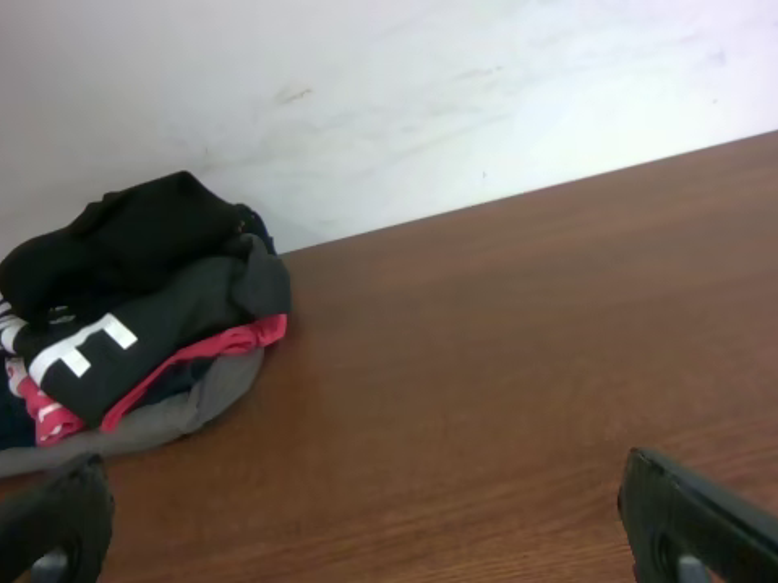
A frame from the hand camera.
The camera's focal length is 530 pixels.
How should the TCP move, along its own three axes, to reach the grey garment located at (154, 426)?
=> Left 5.9 in / down 6.8 in / forward 8.5 in.
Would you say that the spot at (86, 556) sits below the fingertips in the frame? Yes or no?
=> Yes.
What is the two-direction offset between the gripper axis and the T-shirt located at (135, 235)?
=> Left 6.8 in / down 2.4 in.
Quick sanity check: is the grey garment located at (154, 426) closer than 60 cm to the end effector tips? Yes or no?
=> Yes.
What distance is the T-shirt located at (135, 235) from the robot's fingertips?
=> Around 13.7 in.
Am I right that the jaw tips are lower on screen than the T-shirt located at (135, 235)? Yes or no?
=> Yes.
